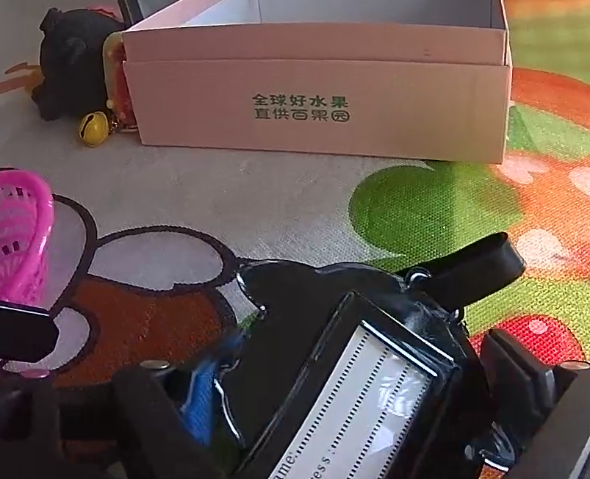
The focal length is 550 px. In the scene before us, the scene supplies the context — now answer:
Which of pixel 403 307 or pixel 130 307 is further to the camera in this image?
pixel 130 307

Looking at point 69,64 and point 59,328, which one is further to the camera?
point 69,64

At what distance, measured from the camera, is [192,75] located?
26.8cm

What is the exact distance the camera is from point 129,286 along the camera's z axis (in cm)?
21.0

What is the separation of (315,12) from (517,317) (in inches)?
12.64

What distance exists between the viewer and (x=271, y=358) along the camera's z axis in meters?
0.117

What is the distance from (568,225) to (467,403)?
135 mm

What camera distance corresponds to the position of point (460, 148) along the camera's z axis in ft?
0.817

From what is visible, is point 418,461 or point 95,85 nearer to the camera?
point 418,461

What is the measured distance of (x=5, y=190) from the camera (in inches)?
7.76

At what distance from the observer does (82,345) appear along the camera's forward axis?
18.6 cm

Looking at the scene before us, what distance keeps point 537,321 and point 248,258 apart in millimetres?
112

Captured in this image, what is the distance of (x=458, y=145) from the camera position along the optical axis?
0.248 m

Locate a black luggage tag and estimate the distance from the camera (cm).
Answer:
(355, 389), 11.5 cm

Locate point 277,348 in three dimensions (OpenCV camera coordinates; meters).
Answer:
(-0.004, 0.024, 0.118)

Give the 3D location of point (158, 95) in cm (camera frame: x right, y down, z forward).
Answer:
(-7.5, -7.6, 28.2)

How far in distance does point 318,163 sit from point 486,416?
177mm

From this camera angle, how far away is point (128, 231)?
0.241 metres
